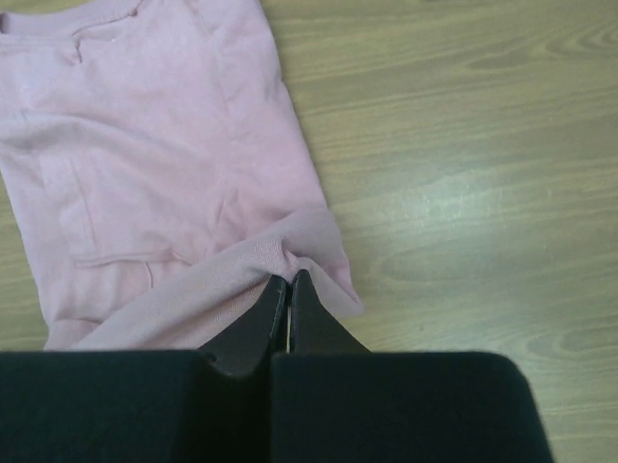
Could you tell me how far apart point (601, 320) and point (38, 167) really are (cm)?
44.5 cm
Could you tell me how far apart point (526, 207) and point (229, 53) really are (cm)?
25.3 cm
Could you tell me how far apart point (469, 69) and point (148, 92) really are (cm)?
25.0 cm
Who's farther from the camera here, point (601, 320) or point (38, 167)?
point (38, 167)
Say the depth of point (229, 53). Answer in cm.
32.3 cm
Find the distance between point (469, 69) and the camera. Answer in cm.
30.7 cm
